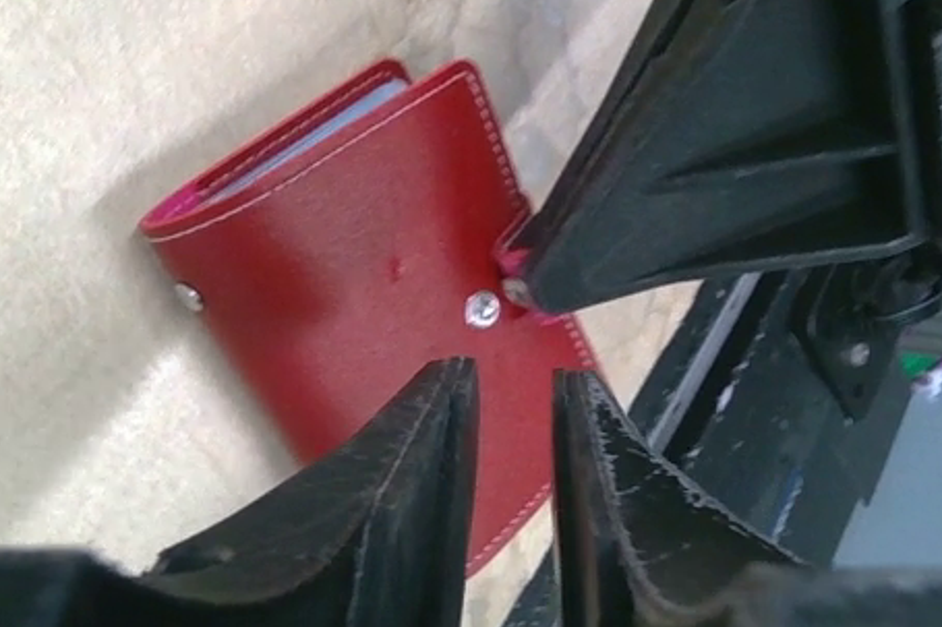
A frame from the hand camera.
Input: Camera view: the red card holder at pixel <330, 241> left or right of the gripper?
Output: left
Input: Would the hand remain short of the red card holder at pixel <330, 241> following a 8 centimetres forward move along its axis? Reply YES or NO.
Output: NO.
